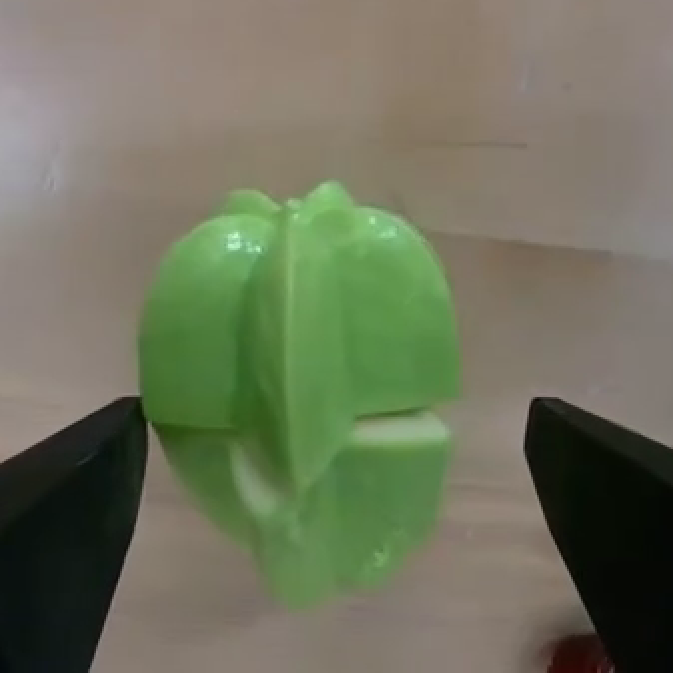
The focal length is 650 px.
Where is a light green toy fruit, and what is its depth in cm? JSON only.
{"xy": [298, 352], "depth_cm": 8.6}
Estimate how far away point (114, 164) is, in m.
0.120
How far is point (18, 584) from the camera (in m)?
0.064
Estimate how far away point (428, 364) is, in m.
0.095
